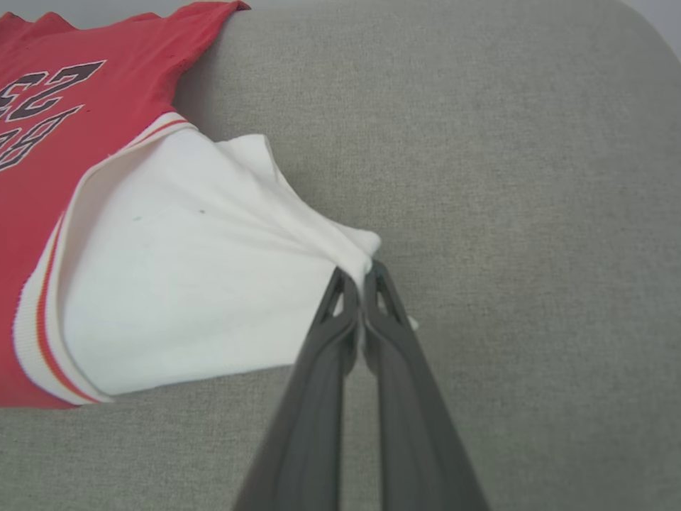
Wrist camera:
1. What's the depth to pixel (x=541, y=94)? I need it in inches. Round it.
9 inches.
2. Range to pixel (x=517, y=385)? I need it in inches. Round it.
6 inches.
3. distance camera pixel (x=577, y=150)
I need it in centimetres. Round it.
20 centimetres.
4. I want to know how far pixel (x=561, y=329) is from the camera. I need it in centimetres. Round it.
17 centimetres.
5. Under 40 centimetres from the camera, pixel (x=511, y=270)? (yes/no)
Yes.
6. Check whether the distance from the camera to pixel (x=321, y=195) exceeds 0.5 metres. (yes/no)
No.
